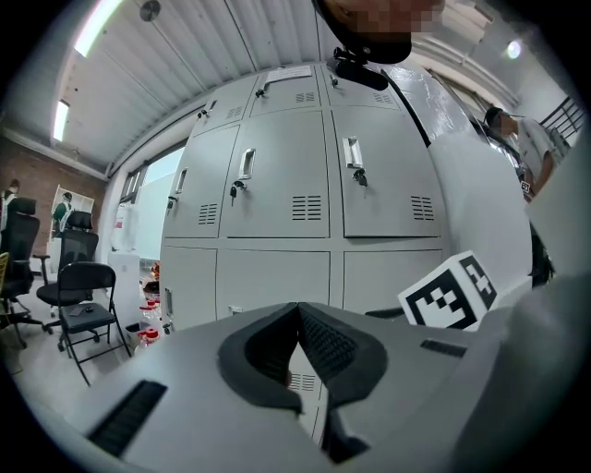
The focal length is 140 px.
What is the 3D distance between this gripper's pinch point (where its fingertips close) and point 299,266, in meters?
0.189

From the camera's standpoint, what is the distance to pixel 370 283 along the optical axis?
0.878 ft

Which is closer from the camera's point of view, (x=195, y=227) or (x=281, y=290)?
(x=281, y=290)

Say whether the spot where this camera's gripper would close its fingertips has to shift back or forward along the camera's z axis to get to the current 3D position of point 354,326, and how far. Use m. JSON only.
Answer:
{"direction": "back", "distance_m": 0.049}

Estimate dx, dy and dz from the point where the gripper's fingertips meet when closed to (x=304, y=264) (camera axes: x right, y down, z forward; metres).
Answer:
(0.011, 0.010, 0.188)

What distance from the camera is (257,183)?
0.345 meters

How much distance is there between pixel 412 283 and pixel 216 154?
26.09 inches

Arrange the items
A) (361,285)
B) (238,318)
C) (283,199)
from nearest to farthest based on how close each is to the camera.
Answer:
(238,318), (361,285), (283,199)

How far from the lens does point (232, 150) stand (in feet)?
1.251

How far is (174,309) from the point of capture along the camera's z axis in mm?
341

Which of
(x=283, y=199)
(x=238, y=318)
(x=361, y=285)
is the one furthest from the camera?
(x=283, y=199)

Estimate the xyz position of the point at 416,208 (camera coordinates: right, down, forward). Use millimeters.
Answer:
(284, -65, 265)

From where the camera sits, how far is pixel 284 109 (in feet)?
1.234

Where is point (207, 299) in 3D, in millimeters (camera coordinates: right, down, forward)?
(-242, 176, 325)

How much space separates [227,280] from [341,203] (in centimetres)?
33.2

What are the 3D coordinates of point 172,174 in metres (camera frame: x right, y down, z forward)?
(-1.769, -0.885, 1.512)

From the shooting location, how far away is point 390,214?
272 mm

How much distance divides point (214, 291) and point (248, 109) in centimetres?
63.6

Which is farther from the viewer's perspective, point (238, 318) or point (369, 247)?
point (369, 247)

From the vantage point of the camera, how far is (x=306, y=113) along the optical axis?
14.12 inches

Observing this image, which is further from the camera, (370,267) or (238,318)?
(370,267)

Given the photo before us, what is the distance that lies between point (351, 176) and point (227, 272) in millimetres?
379

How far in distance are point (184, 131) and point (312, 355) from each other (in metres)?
2.573

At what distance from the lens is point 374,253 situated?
27.5cm

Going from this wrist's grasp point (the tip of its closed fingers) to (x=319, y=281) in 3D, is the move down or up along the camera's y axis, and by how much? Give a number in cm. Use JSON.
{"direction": "down", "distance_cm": 4.4}

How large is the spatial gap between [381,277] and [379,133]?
0.385 meters

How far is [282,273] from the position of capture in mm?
303
